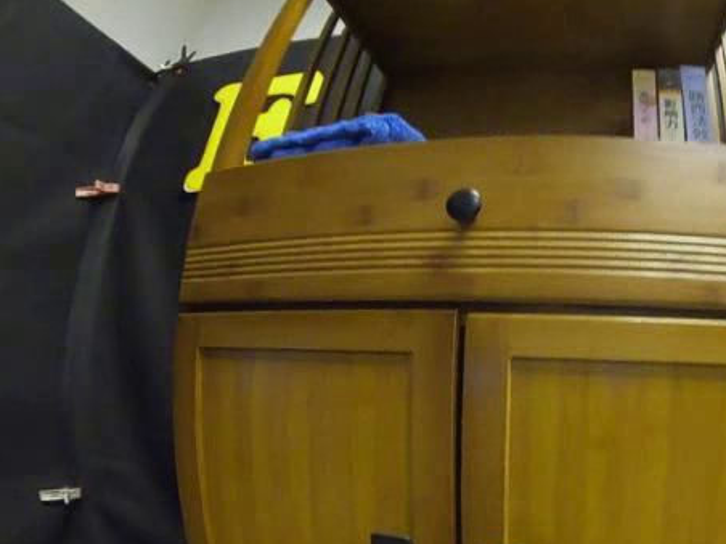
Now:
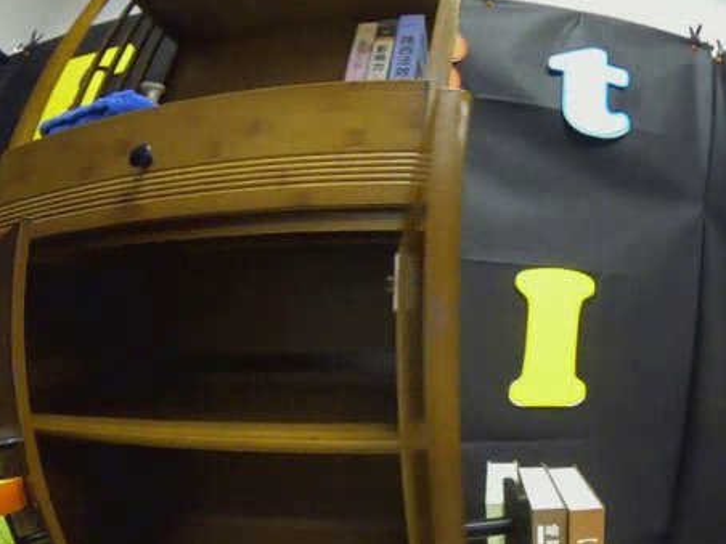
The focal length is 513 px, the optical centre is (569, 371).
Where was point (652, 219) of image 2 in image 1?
out of view
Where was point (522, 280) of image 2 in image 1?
out of view
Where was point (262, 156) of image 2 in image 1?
[648, 231]
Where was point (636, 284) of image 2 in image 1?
out of view
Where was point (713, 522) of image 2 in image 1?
out of view
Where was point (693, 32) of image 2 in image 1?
out of view
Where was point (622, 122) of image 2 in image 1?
out of view
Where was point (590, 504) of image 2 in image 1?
out of view
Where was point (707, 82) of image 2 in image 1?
out of view
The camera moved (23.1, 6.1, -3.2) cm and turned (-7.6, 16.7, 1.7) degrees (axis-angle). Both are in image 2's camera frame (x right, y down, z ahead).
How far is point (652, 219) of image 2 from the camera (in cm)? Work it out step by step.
In image 1: out of view, so can't triangulate
Depth by eye ≈ 117.6 cm
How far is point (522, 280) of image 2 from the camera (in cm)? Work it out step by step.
In image 1: out of view, so can't triangulate
Depth by eye ≈ 108.2 cm
